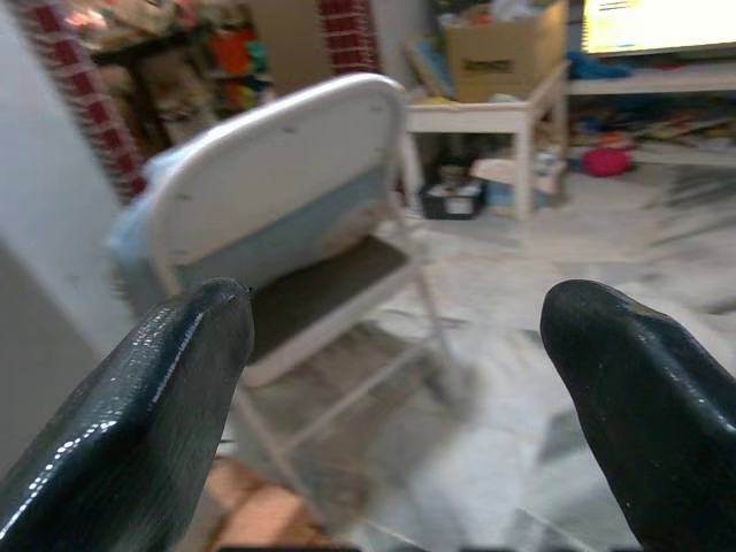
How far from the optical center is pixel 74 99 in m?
0.853

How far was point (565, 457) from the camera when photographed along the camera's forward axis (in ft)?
2.937

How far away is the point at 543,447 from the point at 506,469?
0.288 feet

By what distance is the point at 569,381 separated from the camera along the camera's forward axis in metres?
0.090

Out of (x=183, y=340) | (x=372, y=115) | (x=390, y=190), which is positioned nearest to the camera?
(x=183, y=340)

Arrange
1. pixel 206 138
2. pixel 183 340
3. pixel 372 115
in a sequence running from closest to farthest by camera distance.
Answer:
pixel 183 340, pixel 206 138, pixel 372 115

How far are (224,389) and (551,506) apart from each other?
90.6 cm

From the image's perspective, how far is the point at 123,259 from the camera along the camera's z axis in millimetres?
592

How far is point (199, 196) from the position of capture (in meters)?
0.556

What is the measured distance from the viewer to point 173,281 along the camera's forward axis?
62.5 centimetres

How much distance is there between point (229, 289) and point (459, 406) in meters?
1.009

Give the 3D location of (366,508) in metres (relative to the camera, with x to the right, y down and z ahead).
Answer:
(-0.013, 0.439, 0.888)

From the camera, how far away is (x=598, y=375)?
7.9cm

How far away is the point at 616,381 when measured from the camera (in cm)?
7.4

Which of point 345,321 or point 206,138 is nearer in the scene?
point 206,138

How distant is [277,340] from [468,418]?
1.578ft

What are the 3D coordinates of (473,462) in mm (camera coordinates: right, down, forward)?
(196, 364, 919)

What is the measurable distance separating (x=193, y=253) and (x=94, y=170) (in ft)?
1.475

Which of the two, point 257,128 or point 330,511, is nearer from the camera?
point 257,128

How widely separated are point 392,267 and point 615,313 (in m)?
0.765

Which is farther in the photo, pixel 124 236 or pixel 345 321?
pixel 345 321

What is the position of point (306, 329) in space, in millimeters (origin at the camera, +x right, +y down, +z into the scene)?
(-107, 85, 760)

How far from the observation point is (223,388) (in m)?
0.084
